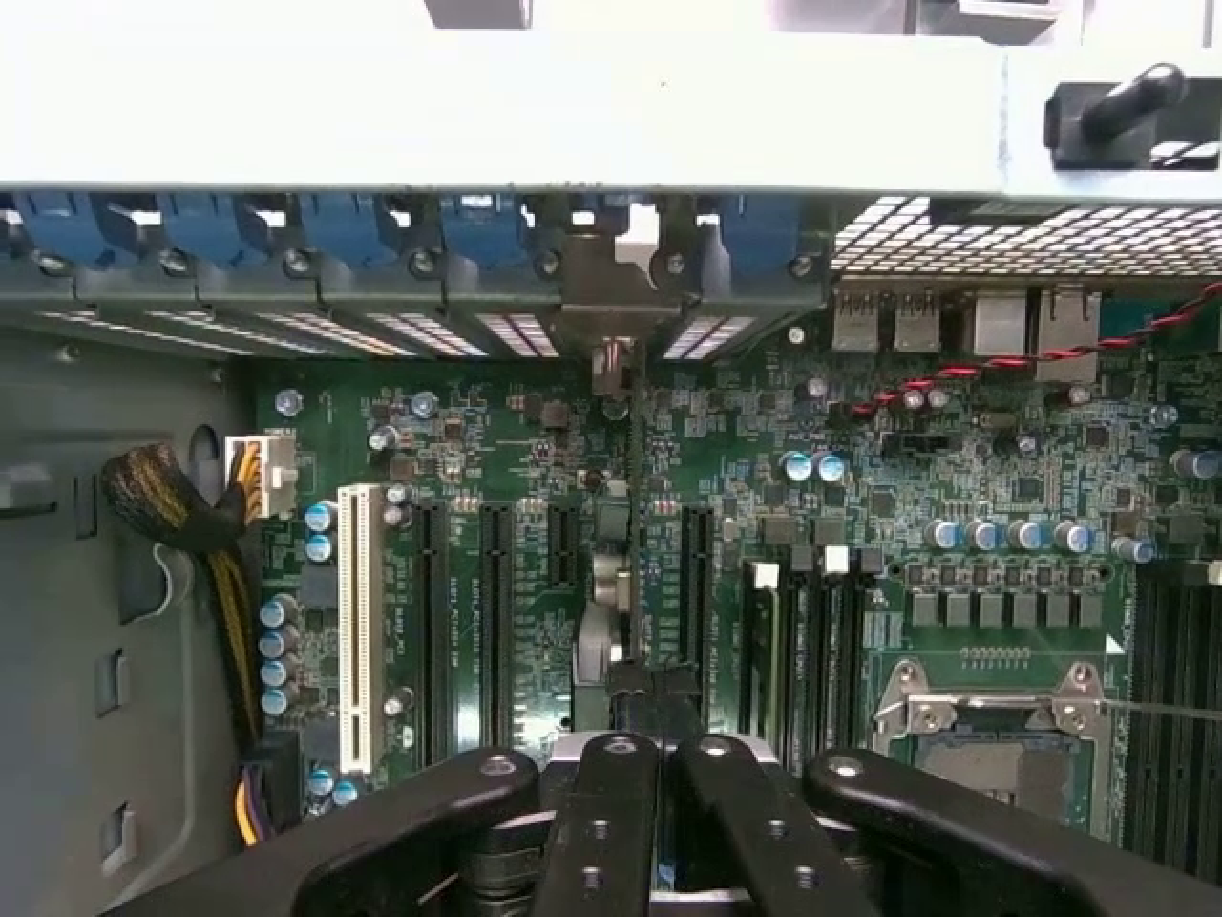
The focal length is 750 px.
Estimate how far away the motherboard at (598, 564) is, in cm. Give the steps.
Physical size ≈ 27.5 cm
Edges: (263, 553), (1139, 582)
Size in pixels = √((1139 − 263)² + (582 − 553)²) = 876 px
Depth = focal length × physical size / size in pixels = 750 × 27.5 / 876 = 23.5 cm
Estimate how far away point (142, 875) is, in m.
0.189
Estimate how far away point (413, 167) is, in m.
0.080
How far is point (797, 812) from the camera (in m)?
0.089
